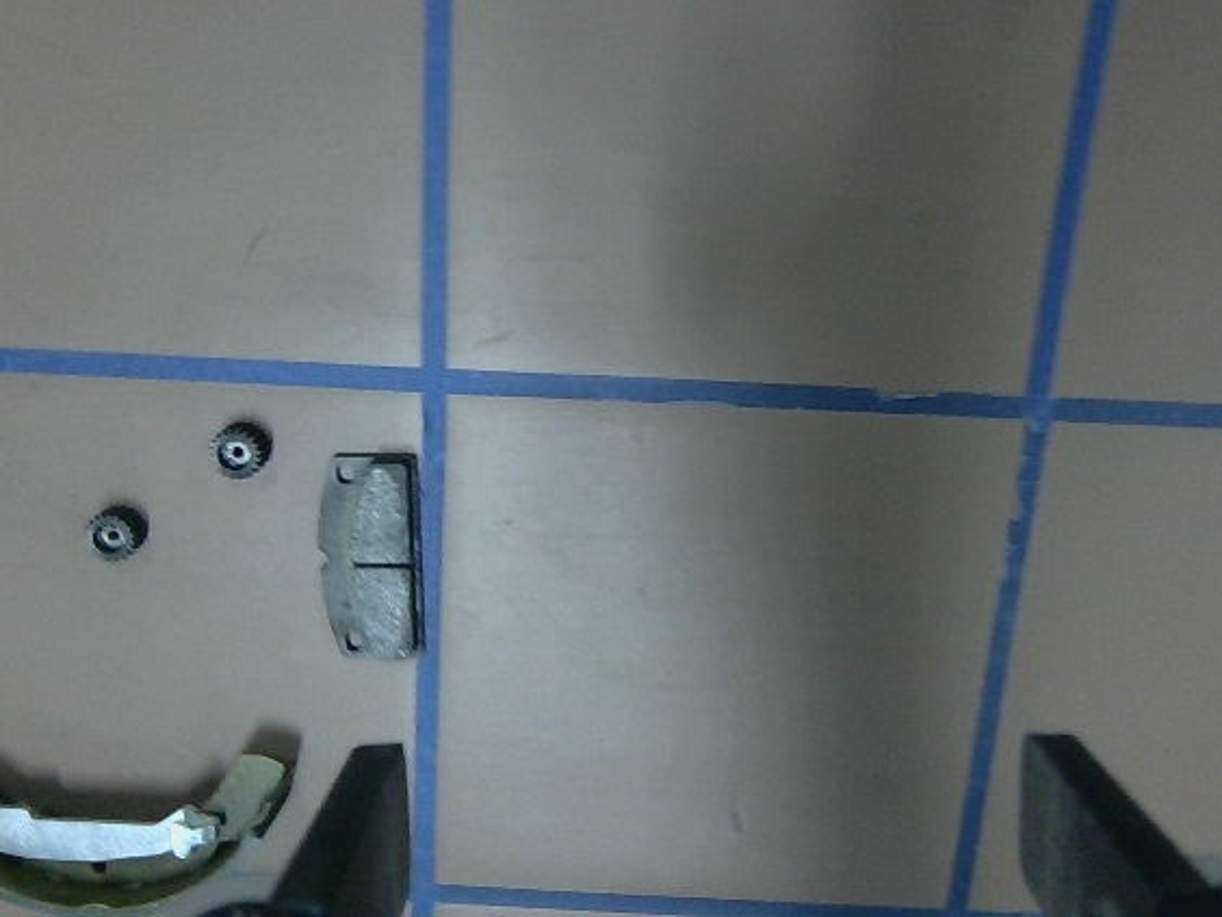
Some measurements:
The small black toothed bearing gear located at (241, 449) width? 0.9 in
